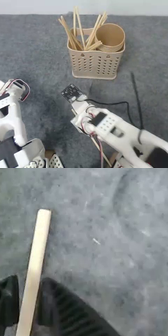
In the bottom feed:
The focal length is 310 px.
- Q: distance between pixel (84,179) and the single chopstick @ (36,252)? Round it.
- about 4 cm
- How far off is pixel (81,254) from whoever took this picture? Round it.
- about 14 cm
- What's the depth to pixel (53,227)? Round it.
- about 14 cm
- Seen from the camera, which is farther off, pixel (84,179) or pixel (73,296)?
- pixel (84,179)
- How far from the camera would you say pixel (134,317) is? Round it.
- about 14 cm
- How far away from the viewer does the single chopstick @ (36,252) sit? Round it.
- about 13 cm
